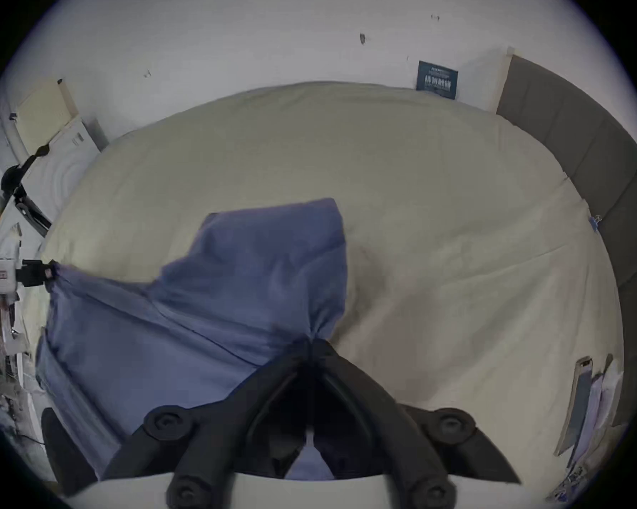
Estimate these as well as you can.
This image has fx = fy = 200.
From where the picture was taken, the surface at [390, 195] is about twenty-two centimetres away.
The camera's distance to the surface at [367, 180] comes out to twenty-three centimetres.
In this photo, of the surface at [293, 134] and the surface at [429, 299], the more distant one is the surface at [293, 134].
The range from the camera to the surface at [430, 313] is fifteen centimetres.
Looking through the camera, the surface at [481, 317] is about fourteen centimetres away.
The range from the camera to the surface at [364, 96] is forty-two centimetres.
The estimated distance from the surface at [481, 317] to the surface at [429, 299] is six centimetres.
